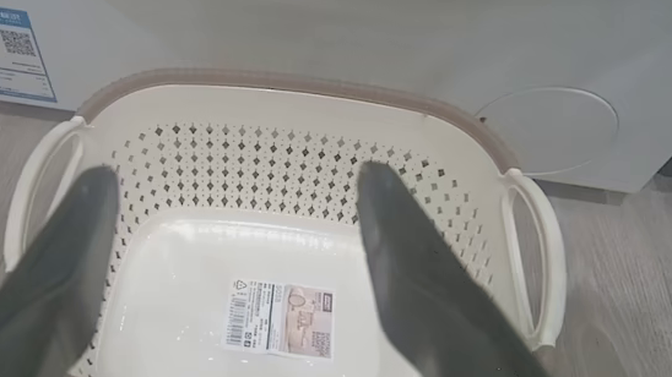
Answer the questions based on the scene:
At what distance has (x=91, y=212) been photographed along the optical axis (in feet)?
0.305

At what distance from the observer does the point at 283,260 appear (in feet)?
1.739

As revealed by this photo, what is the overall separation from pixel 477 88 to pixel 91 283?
44.3 cm

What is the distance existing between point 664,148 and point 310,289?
1.054 feet

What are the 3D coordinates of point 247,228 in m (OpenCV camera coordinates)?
(-0.081, 0.036, 0.541)

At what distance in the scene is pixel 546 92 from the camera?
0.493 meters

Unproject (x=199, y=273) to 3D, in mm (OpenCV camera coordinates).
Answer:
(-118, 73, 513)

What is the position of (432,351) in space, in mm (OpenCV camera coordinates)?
(12, 20, 77)

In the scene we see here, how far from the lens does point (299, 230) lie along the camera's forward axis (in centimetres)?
54.6

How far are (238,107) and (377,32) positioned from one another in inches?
4.69

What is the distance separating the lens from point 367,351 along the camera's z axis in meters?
0.495

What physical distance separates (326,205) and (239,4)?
191 millimetres

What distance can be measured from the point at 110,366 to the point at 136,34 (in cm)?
26.4

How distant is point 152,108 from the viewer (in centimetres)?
44.6

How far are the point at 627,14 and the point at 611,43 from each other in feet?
0.088

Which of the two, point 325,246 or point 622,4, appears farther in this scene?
point 325,246

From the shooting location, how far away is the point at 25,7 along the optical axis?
457 mm

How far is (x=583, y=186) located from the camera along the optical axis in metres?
0.595

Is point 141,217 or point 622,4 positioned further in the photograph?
point 141,217

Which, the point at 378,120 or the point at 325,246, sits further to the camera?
the point at 325,246

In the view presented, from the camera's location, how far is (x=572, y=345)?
0.532m
